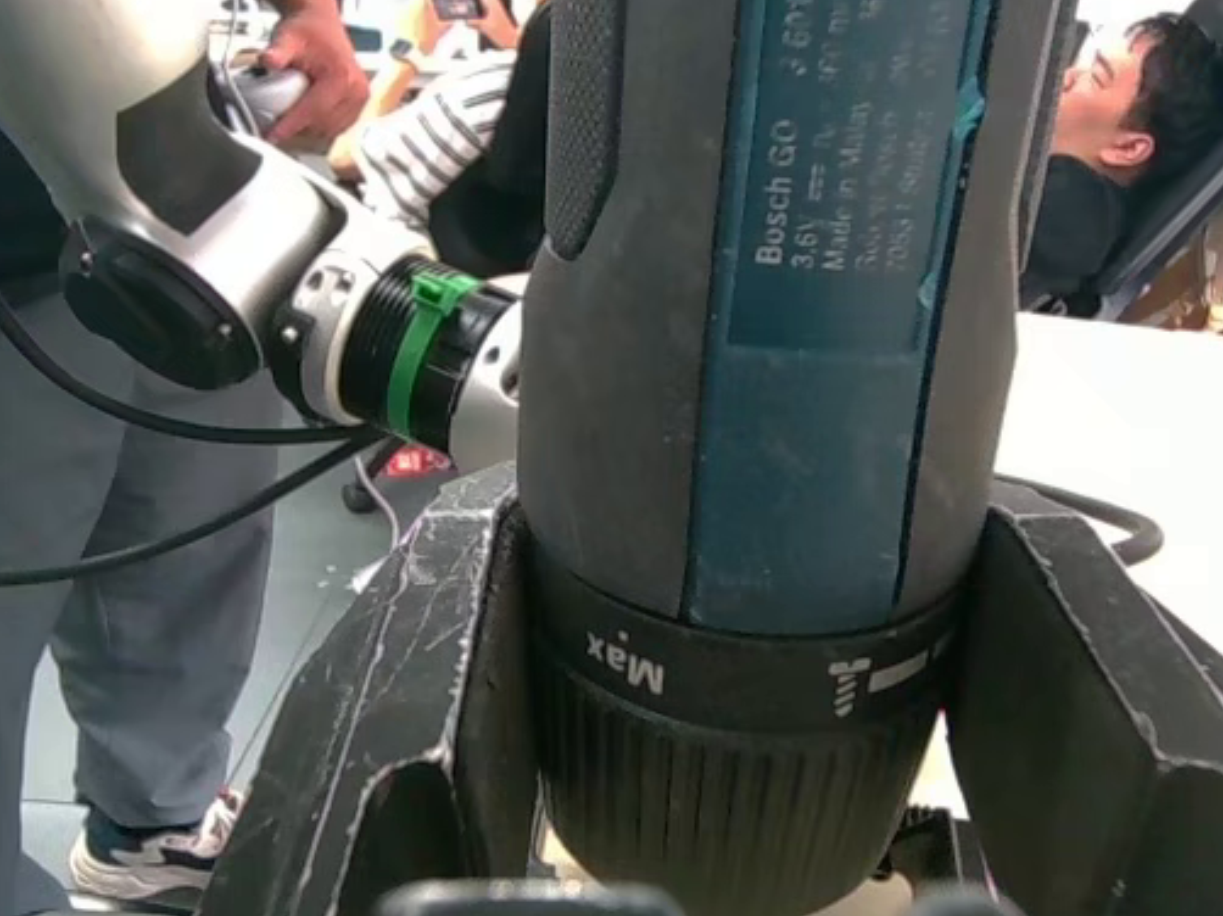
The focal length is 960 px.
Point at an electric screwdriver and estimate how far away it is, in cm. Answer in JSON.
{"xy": [768, 310], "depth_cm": 6.2}
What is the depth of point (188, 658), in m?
0.825
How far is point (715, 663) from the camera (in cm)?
7.0
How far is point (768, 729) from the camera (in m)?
0.072
